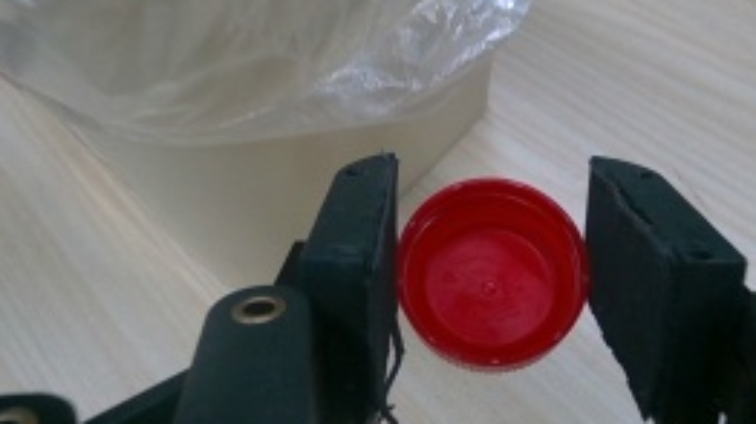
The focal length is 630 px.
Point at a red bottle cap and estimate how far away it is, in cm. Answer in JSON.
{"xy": [491, 275], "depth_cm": 9.8}
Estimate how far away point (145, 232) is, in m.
0.242
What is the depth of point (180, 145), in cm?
14.4
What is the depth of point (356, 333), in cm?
7.5
